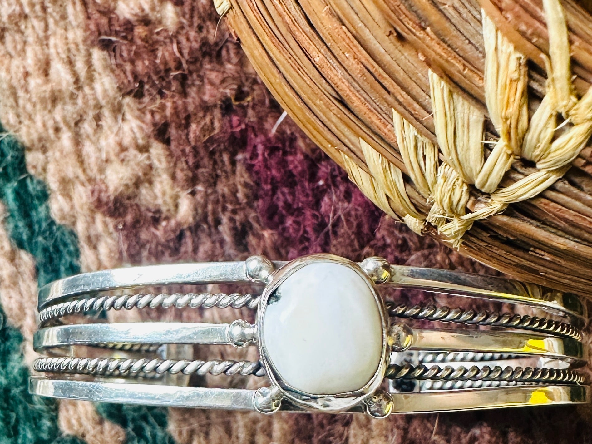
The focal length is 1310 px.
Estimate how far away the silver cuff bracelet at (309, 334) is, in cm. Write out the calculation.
Opposite edges: (35, 334), (579, 334)
Real size ≈ 5.6 cm
Size in pixels = 579 - 35 = 544 px
Depth = focal length × real size / size in pixels = 1310 × 5.6 / 544 = 13.5 cm
